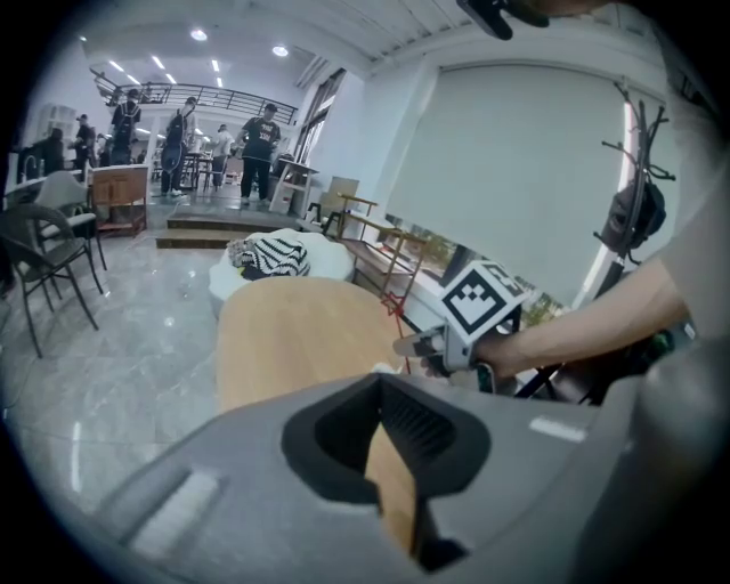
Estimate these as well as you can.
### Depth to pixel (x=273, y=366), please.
26.8 centimeters.

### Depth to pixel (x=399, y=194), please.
153.4 centimeters.

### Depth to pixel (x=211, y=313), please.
70.4 centimeters.

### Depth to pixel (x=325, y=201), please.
212.5 centimeters.

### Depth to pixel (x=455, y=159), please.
108.6 centimeters.

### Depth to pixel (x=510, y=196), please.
84.7 centimeters.

